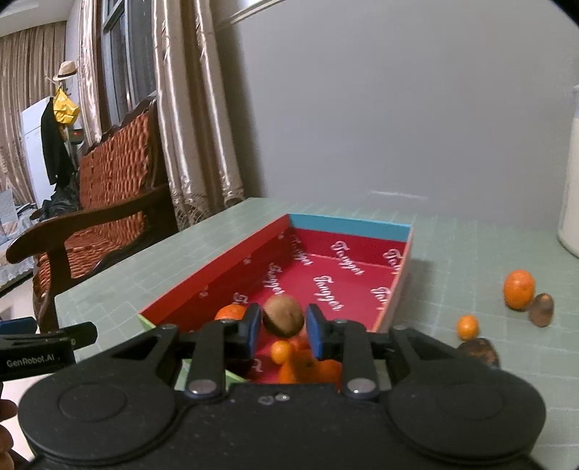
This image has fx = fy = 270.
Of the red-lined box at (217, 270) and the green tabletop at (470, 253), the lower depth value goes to the red-lined box.
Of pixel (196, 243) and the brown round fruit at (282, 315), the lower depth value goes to the brown round fruit at (282, 315).
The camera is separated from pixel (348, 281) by 30.2cm.
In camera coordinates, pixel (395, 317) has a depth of 23.7cm.
